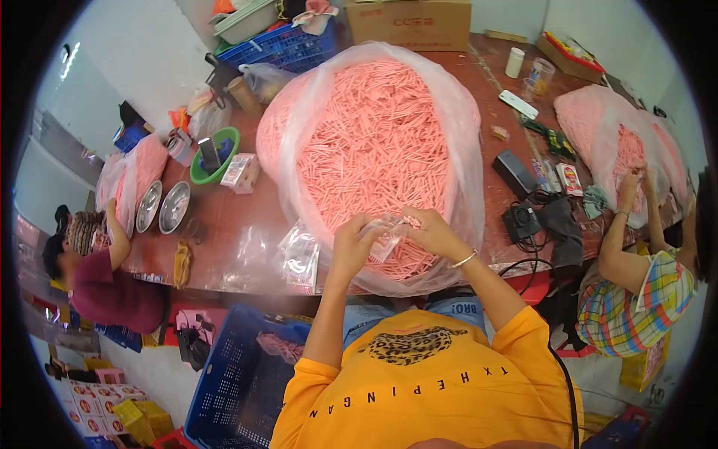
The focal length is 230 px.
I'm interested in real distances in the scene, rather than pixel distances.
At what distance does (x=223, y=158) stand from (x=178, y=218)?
317 mm

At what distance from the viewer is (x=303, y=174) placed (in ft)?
1.687

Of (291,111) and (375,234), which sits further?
(291,111)

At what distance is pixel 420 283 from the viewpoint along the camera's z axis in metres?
0.423

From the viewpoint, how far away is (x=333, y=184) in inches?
20.66

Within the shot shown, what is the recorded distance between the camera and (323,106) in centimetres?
50.3

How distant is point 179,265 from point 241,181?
0.372 m

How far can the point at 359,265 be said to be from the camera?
0.379m

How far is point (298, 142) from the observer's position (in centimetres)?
50.7

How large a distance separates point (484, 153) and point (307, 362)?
2.133 ft

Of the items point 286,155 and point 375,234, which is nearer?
point 375,234

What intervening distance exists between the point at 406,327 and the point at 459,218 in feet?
0.831

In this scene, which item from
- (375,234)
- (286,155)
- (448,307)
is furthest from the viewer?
(448,307)

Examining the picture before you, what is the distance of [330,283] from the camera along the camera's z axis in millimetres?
368

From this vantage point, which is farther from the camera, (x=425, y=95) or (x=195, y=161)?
(x=195, y=161)

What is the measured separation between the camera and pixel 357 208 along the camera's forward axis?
0.508 m

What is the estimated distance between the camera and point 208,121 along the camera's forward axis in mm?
757

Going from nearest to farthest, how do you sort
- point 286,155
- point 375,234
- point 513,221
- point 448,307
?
1. point 375,234
2. point 513,221
3. point 286,155
4. point 448,307

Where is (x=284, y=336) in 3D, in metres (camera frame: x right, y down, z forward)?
(-0.316, 0.436, 0.789)

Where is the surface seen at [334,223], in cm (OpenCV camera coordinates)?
(-6.6, -0.5, 50.2)

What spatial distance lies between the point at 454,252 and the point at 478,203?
144mm

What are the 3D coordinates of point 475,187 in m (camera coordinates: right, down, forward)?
(0.228, -0.078, 0.428)

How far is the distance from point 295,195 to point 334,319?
292mm
